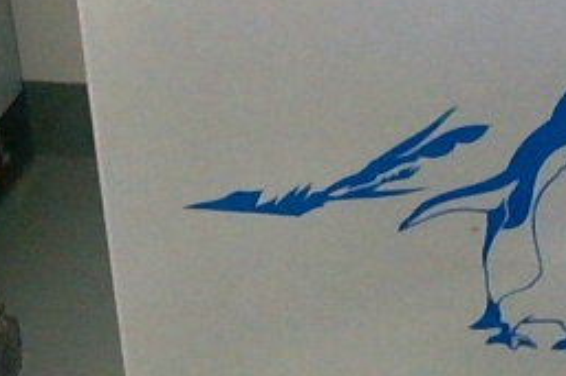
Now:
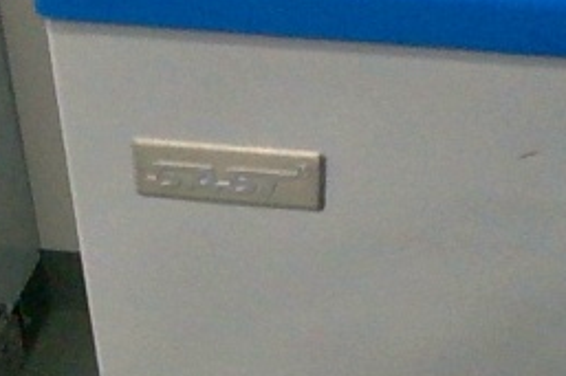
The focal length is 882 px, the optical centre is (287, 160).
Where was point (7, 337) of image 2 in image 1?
on the gripper
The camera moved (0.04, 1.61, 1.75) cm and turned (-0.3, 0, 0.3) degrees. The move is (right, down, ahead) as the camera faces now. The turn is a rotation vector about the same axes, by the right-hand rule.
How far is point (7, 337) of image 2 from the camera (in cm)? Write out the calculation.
In image 1: it moves with the camera, so can't triangulate
Depth ≈ 9.7 cm
